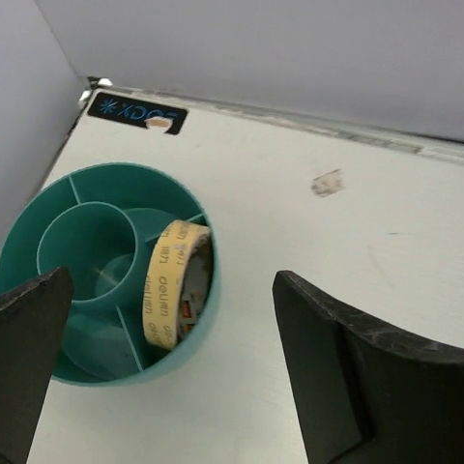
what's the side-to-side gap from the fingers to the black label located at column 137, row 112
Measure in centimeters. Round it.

5 cm left

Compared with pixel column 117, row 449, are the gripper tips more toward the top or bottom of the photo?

top

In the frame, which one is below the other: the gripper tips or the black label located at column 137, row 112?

the gripper tips

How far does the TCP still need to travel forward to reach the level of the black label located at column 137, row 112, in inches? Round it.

11 in

